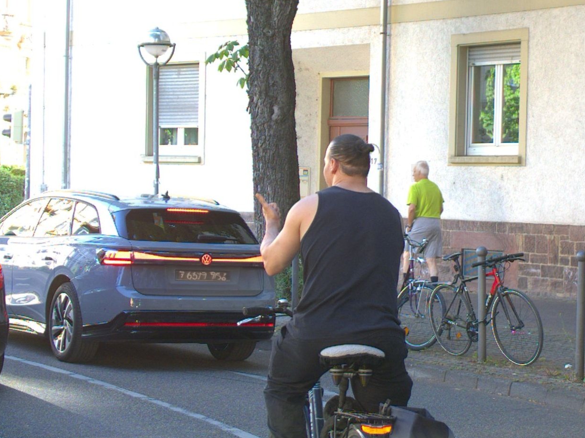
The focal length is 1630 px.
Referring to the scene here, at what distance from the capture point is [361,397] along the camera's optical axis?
5946mm

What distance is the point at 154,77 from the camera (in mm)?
27548

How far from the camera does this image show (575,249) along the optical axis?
20826 mm

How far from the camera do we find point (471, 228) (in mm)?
22429

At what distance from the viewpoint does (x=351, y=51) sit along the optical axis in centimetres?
2453

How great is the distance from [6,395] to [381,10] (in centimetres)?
1294

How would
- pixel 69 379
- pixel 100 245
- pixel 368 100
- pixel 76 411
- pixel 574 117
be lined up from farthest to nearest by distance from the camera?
pixel 368 100 > pixel 574 117 > pixel 100 245 > pixel 69 379 > pixel 76 411

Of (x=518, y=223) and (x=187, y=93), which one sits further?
(x=187, y=93)

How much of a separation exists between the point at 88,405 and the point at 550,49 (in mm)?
11466

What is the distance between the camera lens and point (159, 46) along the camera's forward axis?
932 inches

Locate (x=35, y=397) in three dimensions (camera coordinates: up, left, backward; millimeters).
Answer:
(-1308, 1887, -12042)

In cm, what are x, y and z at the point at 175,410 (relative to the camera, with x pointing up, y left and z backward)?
(-134, 82, -1142)

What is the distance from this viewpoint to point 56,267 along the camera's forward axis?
1479cm

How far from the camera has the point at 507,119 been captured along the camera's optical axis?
22.1 m

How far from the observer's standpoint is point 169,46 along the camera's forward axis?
23598 mm

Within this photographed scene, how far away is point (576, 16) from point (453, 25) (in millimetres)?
2385

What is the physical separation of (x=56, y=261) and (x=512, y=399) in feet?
14.9

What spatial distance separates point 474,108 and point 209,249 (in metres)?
9.33

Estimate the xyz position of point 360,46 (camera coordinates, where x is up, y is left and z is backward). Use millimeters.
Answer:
(2571, -1009, -24290)

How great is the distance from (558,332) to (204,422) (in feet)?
22.5

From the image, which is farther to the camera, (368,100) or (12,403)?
(368,100)

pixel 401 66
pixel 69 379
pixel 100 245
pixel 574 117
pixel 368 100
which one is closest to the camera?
pixel 69 379

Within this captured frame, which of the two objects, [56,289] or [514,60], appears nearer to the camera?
[56,289]
